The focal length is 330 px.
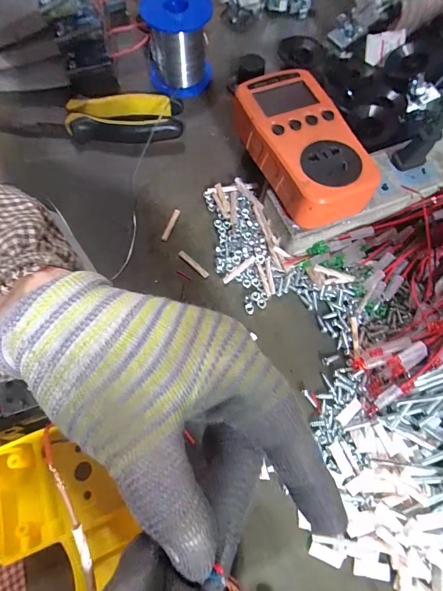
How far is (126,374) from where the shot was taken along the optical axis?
11.4 cm

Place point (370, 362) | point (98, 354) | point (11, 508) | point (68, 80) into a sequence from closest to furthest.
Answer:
point (98, 354) → point (11, 508) → point (370, 362) → point (68, 80)

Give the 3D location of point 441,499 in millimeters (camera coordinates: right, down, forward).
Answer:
(130, 120, 195)

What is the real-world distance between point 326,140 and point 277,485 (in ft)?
0.735

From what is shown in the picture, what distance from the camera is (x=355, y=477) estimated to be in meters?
0.202

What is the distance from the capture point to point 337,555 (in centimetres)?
19.0

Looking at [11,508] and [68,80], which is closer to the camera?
[11,508]

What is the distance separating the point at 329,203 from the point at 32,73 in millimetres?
301

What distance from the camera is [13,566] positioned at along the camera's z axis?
20.0 centimetres

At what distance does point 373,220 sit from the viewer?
0.254 m

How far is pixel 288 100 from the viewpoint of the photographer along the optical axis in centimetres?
23.4

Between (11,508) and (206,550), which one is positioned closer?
(206,550)

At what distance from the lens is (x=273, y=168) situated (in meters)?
0.229

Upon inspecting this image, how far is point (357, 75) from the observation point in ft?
0.987

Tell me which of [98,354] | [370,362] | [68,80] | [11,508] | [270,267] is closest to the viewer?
[98,354]

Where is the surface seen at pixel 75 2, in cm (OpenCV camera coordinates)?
(-11.2, -22.6, 25.5)

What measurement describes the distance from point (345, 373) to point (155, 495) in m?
0.162

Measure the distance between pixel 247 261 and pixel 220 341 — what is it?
135mm

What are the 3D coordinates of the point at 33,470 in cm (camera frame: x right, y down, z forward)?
(-11.2, 10.4, 19.7)

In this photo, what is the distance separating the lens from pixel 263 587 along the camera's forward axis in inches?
7.13

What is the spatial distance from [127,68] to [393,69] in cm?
24.6

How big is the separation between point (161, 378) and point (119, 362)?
0.016 meters

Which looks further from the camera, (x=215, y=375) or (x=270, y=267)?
(x=270, y=267)
